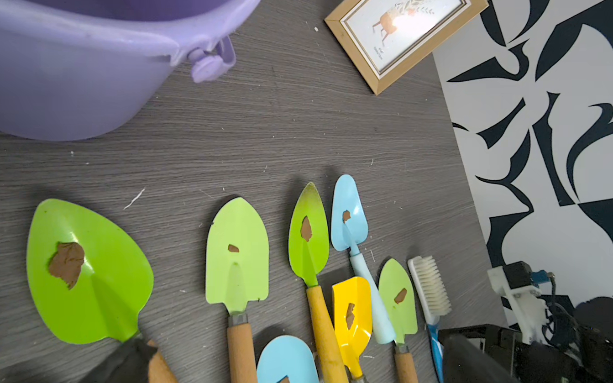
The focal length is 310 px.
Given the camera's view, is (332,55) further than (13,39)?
Yes

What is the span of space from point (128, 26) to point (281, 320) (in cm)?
28.6

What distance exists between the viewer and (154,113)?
0.274m

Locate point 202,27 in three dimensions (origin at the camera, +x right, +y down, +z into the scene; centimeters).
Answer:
(-4.2, -6.2, 12.0)

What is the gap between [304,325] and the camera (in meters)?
0.337

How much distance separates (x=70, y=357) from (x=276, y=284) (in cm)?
17.9

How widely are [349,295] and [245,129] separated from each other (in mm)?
220

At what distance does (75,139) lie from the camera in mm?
222

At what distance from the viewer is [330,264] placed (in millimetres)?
383

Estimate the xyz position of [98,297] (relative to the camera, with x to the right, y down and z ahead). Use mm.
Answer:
(-153, 73, 217)

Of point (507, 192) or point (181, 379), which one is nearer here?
point (181, 379)

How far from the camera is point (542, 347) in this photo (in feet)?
1.229

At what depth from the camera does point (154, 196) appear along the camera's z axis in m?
0.262

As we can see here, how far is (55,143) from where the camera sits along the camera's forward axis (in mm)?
220

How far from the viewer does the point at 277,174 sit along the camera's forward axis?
0.356 metres

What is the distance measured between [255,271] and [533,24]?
2.378ft

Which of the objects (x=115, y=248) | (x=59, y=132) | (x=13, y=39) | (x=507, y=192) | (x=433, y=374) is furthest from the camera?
(x=507, y=192)

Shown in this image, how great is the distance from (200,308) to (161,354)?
43 mm

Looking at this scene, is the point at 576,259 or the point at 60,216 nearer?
the point at 60,216

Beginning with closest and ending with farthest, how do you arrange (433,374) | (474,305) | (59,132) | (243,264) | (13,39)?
(13,39) < (59,132) < (243,264) < (433,374) < (474,305)

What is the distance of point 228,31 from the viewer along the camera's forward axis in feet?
0.431

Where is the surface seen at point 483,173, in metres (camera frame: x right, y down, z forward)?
(0.406, -0.039, 0.730)

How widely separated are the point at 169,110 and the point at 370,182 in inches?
11.76
